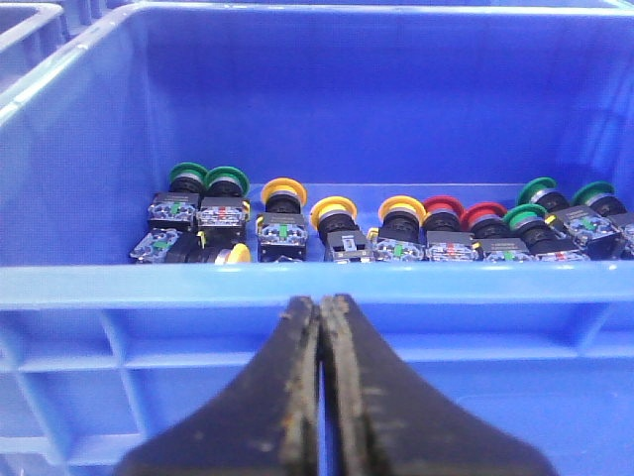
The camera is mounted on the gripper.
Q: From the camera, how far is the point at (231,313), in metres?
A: 0.134
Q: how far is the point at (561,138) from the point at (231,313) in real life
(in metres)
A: 0.413
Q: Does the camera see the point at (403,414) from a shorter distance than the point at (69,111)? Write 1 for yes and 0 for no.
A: 1
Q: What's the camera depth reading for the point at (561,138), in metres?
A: 0.451
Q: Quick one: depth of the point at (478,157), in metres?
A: 0.455
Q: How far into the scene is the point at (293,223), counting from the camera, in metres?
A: 0.374
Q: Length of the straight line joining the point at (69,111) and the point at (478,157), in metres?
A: 0.342
